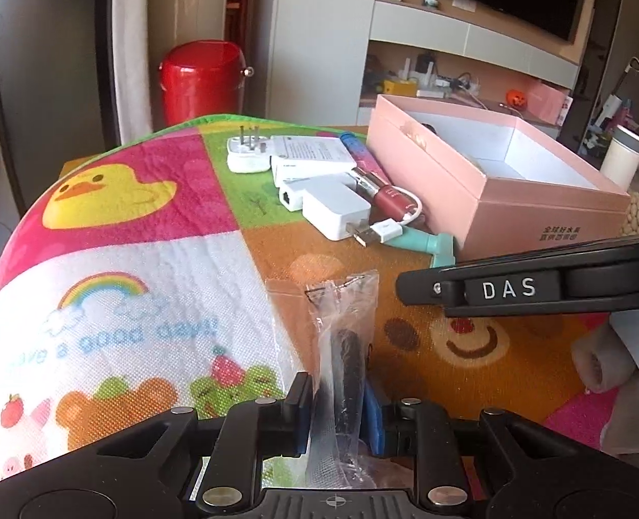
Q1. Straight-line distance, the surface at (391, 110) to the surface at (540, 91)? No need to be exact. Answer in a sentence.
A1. From the surface at (391, 110) to the surface at (540, 91) it is 2635 millimeters.

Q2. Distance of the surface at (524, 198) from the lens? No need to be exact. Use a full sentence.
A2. The distance between the camera and the surface at (524, 198) comes out to 245 millimeters.

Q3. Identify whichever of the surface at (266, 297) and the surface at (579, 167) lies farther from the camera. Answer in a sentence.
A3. Comparing the surface at (266, 297) with the surface at (579, 167), the object at greater depth is the surface at (579, 167).

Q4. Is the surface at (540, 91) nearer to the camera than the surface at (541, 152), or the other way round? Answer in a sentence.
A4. Of the surface at (541, 152) and the surface at (540, 91), the shallower in depth is the surface at (541, 152).

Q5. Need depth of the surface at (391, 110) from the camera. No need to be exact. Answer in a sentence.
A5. The camera sees the surface at (391, 110) at a depth of 345 millimeters.

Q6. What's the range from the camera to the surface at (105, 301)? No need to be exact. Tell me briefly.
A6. The surface at (105, 301) sits 191 millimeters from the camera.

